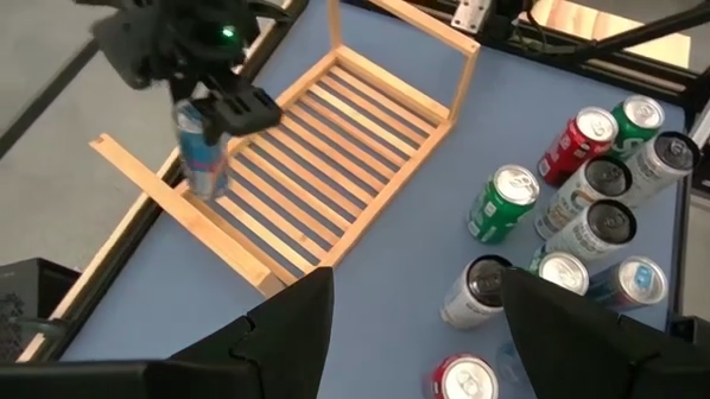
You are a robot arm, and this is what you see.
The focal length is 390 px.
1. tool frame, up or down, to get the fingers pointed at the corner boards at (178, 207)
down
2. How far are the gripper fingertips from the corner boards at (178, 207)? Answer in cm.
35.0
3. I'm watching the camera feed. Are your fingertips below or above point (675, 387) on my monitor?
above
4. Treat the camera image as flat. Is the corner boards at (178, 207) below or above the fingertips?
above
